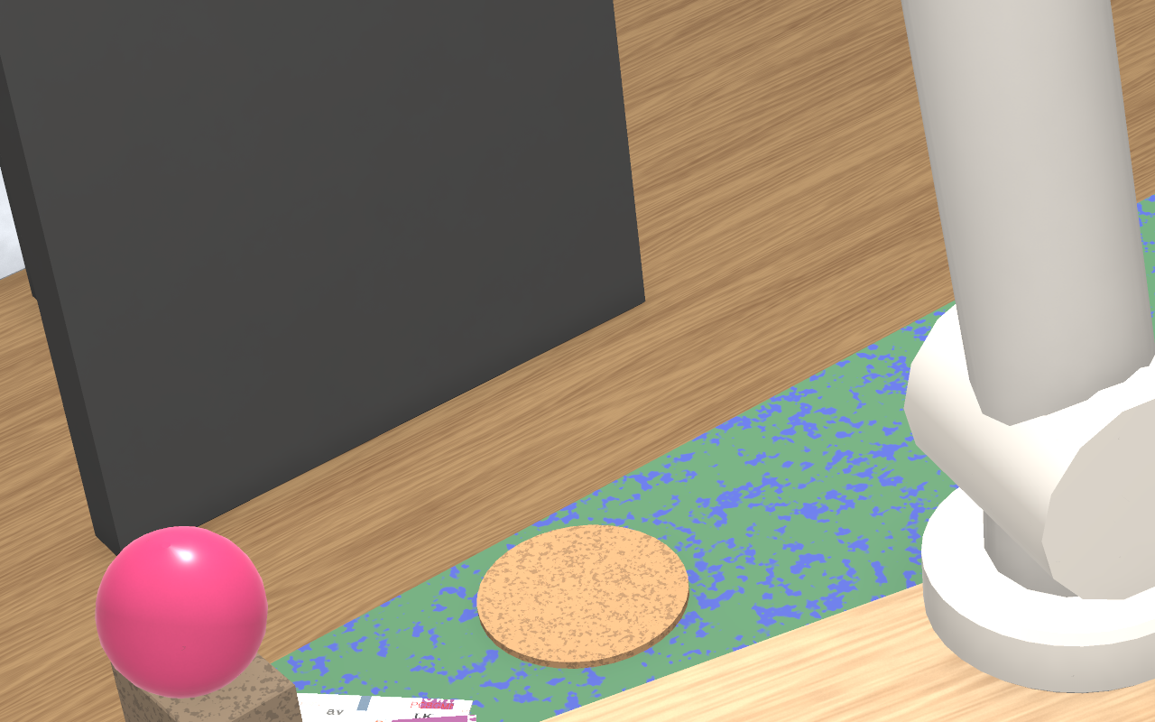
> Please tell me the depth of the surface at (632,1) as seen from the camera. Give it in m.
about 3.71 meters
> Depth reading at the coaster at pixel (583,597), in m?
about 1.43 meters
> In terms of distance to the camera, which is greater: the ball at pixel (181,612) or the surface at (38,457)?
the surface at (38,457)
